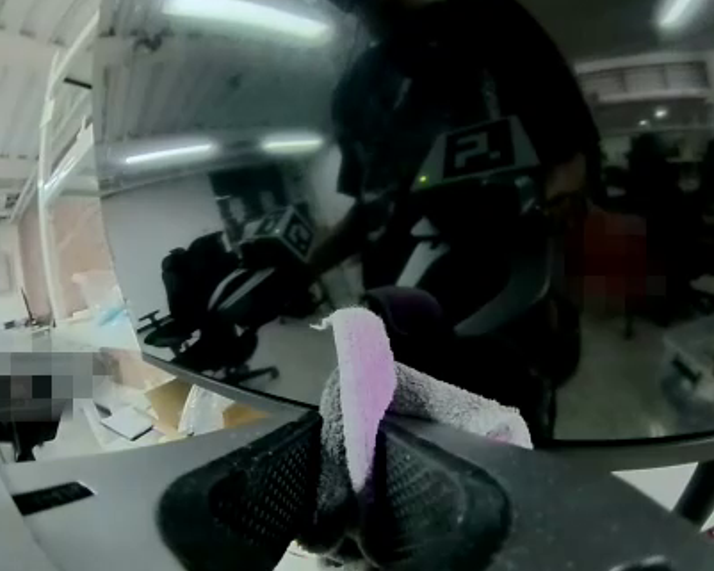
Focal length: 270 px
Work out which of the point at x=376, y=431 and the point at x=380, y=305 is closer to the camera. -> the point at x=376, y=431
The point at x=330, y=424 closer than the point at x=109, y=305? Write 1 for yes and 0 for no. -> 1
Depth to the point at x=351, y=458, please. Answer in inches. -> about 2.7 inches
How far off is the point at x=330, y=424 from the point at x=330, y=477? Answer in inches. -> about 0.7 inches
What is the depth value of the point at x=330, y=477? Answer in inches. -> about 2.8 inches
